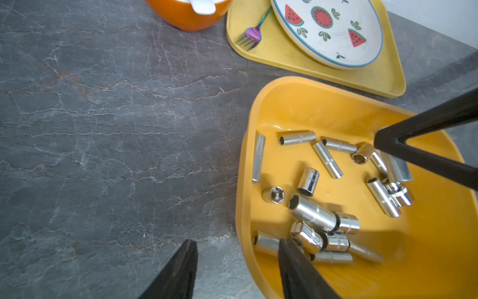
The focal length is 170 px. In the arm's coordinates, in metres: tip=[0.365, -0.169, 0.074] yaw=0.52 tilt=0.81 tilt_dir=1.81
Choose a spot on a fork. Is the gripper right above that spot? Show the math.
Fork: at (252, 35)
Going straight down, the gripper lands at: (217, 230)
Gap right in the picture: about 0.037 m
Gap up in the picture: about 0.223 m
Picture right, in the arm's axes = (cos(yaw), sin(yaw)) = (cos(0.52), sin(0.52)) = (0.868, 0.497)
Picture up, in the arm's axes = (-sin(yaw), cos(yaw)) = (-0.497, 0.868)
Move = gap right * picture right + gap up * picture up = 0.037 * (0.868, 0.497) + 0.223 * (-0.497, 0.868) = (-0.079, 0.212) m
Goal = tip + move = (0.365, -0.169) + (-0.079, 0.212) = (0.286, 0.043) m
Length of the move = sqrt((-0.079)^2 + 0.212^2) = 0.226 m
Lined up (within 0.02 m)? 0.226 >= 0.02, so no
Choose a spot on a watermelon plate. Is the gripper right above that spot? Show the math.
Watermelon plate: at (328, 30)
Going straight down, the gripper lands at: (217, 230)
Gap right in the picture: about 0.166 m
Gap up in the picture: about 0.270 m
Picture right, in the arm's axes = (cos(yaw), sin(yaw)) = (cos(0.52), sin(0.52)) = (0.868, 0.497)
Picture up, in the arm's axes = (-sin(yaw), cos(yaw)) = (-0.497, 0.868)
Move = gap right * picture right + gap up * picture up = 0.166 * (0.868, 0.497) + 0.270 * (-0.497, 0.868) = (0.010, 0.317) m
Goal = tip + move = (0.365, -0.169) + (0.010, 0.317) = (0.375, 0.148) m
Length of the move = sqrt(0.010^2 + 0.317^2) = 0.317 m
Lined up (within 0.02 m)? 0.317 >= 0.02, so no
